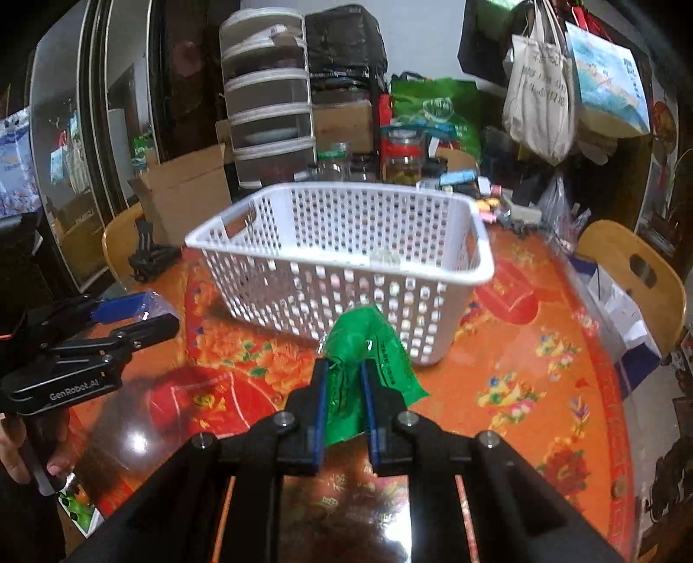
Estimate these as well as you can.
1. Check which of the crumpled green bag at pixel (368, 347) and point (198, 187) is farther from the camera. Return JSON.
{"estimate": "point (198, 187)"}
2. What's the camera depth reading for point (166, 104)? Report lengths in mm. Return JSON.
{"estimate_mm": 659}
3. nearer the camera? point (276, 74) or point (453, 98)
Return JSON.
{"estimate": "point (276, 74)"}
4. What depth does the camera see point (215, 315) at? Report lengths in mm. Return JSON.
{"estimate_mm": 343}
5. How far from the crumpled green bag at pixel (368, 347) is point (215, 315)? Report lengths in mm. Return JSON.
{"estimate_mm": 286}
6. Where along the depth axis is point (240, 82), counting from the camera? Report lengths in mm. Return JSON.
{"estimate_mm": 454}
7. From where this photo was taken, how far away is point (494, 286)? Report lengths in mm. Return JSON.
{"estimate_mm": 355}
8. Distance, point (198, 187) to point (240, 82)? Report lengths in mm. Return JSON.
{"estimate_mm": 291}
